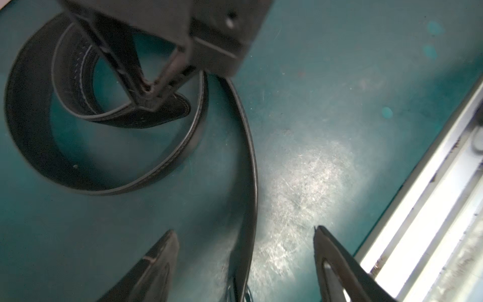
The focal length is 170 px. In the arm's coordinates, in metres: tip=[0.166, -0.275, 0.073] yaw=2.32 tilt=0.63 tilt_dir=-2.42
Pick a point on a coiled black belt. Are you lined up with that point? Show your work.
Coiled black belt: at (57, 58)
Spot straight below the gripper: (238, 216)
Offset right in the image ~ -0.154 m
Offset up in the image ~ 0.128 m
Image right, in the arm's axes = (cos(yaw), sin(yaw)) = (cos(2.32), sin(2.32)) = (-0.681, 0.732)
Image up, in the arm's axes = (-sin(yaw), cos(yaw)) = (-0.732, -0.681)
Move = offset right * image right + offset up * image up = -0.154 * (-0.681, 0.732) + 0.128 * (-0.732, -0.681) = (0.011, -0.200) m
Goal = tip + move = (0.166, -0.275) + (0.011, -0.200) = (0.177, -0.475) m
Distance to move = sqrt(0.011**2 + (-0.200)**2) = 0.200 m
Lined up (within 0.02 m)? 0.200 >= 0.02, so no
